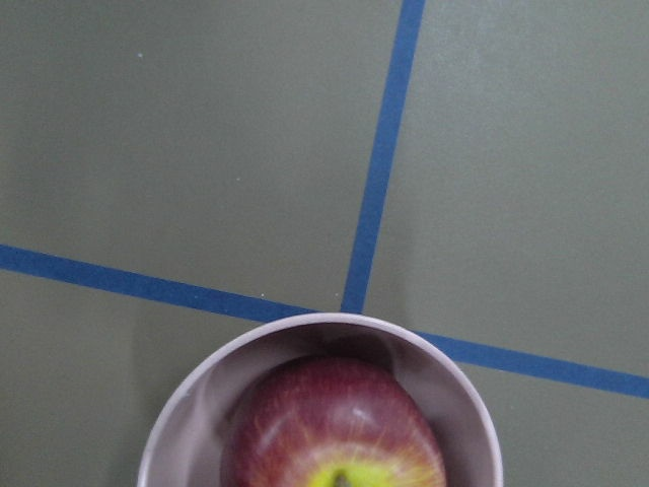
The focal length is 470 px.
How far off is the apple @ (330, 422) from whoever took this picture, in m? It's roughly 0.155 metres from the lens.
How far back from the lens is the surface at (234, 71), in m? The surface at (234, 71) sits about 0.202 metres away.
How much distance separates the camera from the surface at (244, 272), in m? 0.206 metres, roughly.
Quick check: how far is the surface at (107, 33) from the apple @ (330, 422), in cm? Roughly 17.9 centimetres in a straight line.
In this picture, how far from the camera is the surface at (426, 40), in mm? Roughly 210 millimetres.
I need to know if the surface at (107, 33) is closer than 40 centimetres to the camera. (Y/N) Y
